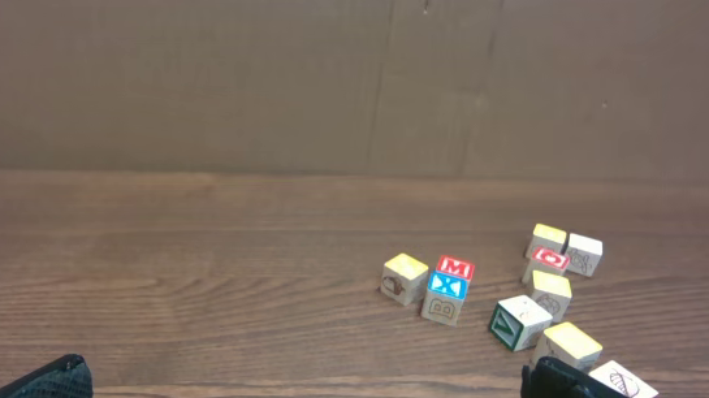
<question>Please work out how wide the wooden block at (521, 319) is. Tell me briefly.</question>
<answer>About 3.9 cm, judging by the image.</answer>
<question>How far does the camera sit from the wooden block at (521, 319)? Tell me briefly.</question>
<answer>It's roughly 32.5 cm from the lens.</answer>
